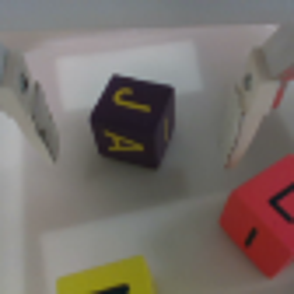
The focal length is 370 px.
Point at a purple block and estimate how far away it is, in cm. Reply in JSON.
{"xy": [138, 120], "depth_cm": 17.7}
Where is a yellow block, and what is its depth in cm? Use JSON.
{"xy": [110, 281], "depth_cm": 14.4}
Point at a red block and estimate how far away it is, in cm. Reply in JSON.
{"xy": [264, 211], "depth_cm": 15.4}
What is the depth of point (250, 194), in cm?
15.8
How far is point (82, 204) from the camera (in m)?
0.20
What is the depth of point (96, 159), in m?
0.21
